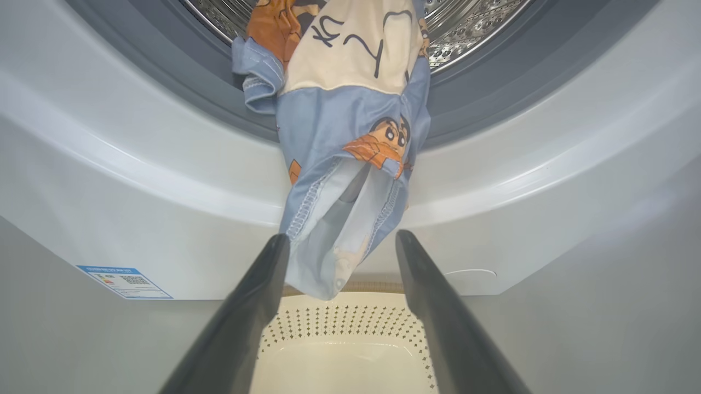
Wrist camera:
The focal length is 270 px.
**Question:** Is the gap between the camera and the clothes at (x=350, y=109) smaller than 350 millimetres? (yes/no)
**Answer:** yes

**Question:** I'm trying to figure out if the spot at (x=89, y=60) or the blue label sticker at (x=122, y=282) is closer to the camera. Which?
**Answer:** That would be the spot at (x=89, y=60).

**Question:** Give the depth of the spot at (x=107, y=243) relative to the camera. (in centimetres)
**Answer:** Around 23.8 centimetres.

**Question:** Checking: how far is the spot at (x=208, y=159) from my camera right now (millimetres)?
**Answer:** Roughly 188 millimetres.

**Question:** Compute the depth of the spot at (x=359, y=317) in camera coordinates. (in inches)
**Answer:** The depth is 13.4 inches.

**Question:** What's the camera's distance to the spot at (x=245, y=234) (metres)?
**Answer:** 0.240 metres or so.

